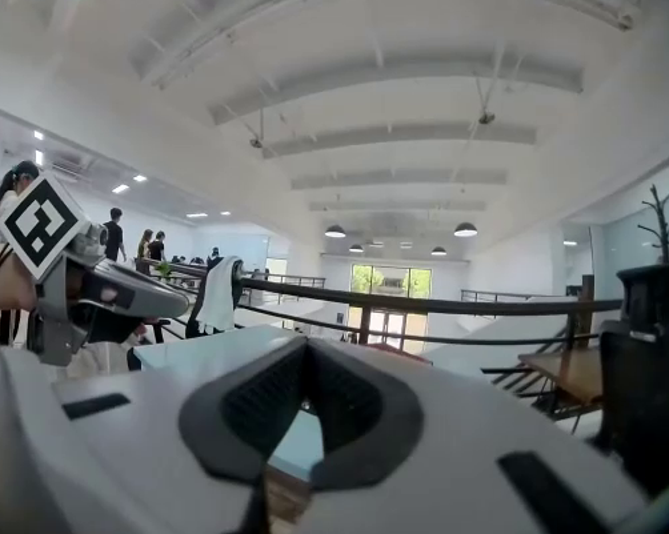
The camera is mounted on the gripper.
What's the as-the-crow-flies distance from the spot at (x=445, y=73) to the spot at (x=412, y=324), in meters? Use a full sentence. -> The segment joining the spot at (x=445, y=73) and the spot at (x=412, y=324) has a length of 7.94 m.
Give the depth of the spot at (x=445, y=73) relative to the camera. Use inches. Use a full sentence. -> The depth of the spot at (x=445, y=73) is 65 in.
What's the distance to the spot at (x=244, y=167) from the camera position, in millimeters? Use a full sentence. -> The spot at (x=244, y=167) has a depth from the camera of 3877 mm.
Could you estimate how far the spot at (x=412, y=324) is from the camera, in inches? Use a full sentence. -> From where the picture was taken, the spot at (x=412, y=324) is about 311 in away.
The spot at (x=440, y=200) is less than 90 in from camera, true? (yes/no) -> No
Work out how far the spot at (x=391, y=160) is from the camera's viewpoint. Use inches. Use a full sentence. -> The range from the camera to the spot at (x=391, y=160) is 161 in.
